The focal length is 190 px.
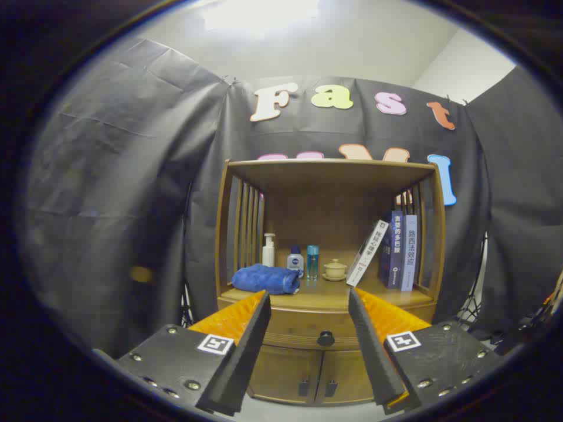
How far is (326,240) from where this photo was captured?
28.90 inches

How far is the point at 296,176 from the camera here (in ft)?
1.844

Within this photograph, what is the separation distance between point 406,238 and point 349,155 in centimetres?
56.7

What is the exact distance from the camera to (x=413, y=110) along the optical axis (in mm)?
818

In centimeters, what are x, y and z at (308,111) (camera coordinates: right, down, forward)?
(12.6, -64.0, 93.4)

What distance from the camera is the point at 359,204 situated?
0.727 m

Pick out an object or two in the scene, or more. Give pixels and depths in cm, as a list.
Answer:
- small lidded ceramic cup [335,269]: 59.9 cm
- folded blue towel [264,279]: 47.0 cm
- small blue-capped bottle [295,259]: 67.6 cm
- white pump bottle [268,250]: 68.7 cm
- countertop [324,296]: 45.1 cm
- wooden cabinet [330,176]: 53.5 cm

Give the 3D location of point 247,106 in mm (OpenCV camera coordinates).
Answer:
(-235, -734, 1015)

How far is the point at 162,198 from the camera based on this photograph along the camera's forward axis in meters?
0.693

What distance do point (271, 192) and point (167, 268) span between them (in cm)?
60.8

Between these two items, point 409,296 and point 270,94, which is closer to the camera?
point 409,296

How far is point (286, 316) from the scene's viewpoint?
1.207 ft

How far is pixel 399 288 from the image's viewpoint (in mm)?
436

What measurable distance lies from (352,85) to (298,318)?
140.5 cm

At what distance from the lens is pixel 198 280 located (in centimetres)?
78.7

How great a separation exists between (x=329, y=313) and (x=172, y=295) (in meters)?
0.706

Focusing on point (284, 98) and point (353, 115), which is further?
point (284, 98)

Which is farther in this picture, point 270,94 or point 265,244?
point 270,94
